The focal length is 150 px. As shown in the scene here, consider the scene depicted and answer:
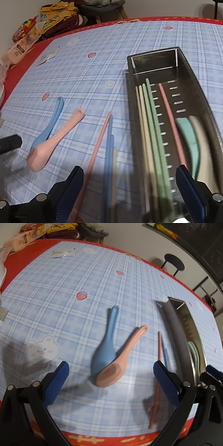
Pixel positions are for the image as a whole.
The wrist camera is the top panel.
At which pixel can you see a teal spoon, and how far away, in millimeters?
(189, 140), 161 millimeters

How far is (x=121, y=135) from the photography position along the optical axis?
22.3 centimetres

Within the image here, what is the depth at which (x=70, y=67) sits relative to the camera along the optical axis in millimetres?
392

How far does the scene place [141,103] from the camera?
0.218 metres

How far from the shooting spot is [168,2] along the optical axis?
0.880 m

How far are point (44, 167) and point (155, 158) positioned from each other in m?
0.192

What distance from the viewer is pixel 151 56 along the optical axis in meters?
0.255

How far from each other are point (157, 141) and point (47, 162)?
19.1 centimetres

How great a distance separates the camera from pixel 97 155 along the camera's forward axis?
0.217 metres

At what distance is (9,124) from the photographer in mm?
365

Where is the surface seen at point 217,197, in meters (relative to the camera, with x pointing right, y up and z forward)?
(0.057, -0.046, 0.058)

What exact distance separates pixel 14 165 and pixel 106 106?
24.0 cm

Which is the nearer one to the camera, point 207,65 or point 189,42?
point 207,65

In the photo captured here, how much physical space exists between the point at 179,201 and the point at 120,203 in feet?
0.244

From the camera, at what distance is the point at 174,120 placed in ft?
0.668

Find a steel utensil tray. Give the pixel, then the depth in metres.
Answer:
(211, 116), 0.148 metres

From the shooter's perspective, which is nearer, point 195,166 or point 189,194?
point 189,194

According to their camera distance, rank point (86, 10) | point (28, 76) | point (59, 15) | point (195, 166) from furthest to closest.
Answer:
point (86, 10) > point (59, 15) > point (28, 76) > point (195, 166)

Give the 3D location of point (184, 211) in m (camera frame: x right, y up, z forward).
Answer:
(0.081, -0.114, 0.130)
